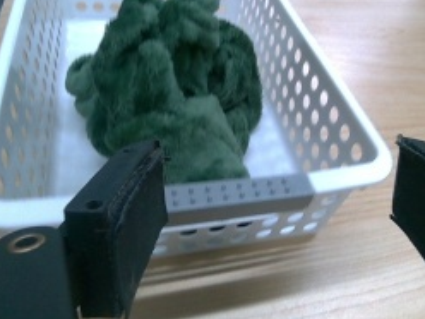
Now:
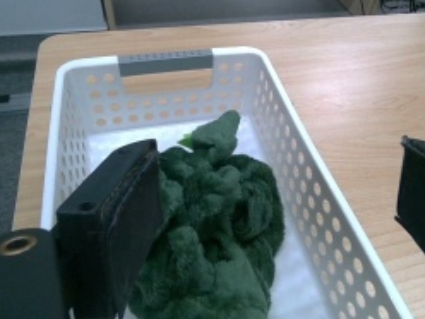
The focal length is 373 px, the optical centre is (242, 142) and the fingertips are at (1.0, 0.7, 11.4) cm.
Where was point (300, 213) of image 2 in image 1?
[281, 97]
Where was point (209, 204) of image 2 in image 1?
[185, 27]
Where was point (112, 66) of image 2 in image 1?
out of view
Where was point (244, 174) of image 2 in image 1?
[224, 34]
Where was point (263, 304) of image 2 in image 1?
[234, 145]
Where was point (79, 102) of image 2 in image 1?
out of view
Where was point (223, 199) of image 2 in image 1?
[200, 30]
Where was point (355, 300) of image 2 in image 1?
[329, 156]
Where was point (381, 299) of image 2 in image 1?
[356, 138]
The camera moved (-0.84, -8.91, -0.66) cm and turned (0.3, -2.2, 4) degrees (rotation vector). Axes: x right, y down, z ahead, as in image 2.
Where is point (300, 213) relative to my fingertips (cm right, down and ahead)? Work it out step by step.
Match in image 1: (281, 97)
Lens distortion: small
Corrected for the turn = (281, 97) rotated by (-0.3, 2.2, -4) degrees = (292, 96)
Shift in y = 96 - 213 = -117 px
Pixels from centre = 96 - 142 = -46 px
Depth = (focal length * move down - pixels from centre * move ahead) / shift = (373 * (-8.91) - (-46) * (-0.66)) / (-117) = (-3323.43 - 30.36) / (-117) = -3353.79 / (-117) = 28.7 cm
Right of the camera = (x - centre x) * depth / focal length = (300 - 242) * 28.7 / 373 = 4.5 cm
Down from the camera = (y - centre y) * depth / focal length = (213 - 142) * 28.7 / 373 = 5.5 cm
From the fingertips = (right, down, depth) - fingertips = (4.5, 5.5, 28.7) - (1.0, 0.7, 11.4) = (3.5, 4.8, 17.3) cm
Between the fingers? no
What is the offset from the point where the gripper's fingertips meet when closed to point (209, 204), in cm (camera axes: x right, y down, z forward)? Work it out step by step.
Match in image 1: (185, 27)
Lens distortion: small
Corrected for the turn = (185, 27) rotated by (-0.3, 2.2, -4) degrees = (192, 33)
Shift in y = 33 - 204 = -171 px
Pixels from centre = 33 - 142 = -109 px
Depth = (focal length * move down - pixels from centre * move ahead) / shift = (373 * (-8.91) - (-109) * (-0.66)) / (-171) = (-3323.43 - 71.94) / (-171) = -3395.37 / (-171) = 19.9 cm
Right of the camera = (x - centre x) * depth / focal length = (209 - 242) * 19.9 / 373 = -1.8 cm
Down from the camera = (y - centre y) * depth / focal length = (204 - 142) * 19.9 / 373 = 3.3 cm
From the fingertips = (right, down, depth) - fingertips = (-1.8, 3.3, 19.9) - (1.0, 0.7, 11.4) = (-2.8, 2.6, 8.5) cm
Between the fingers? no
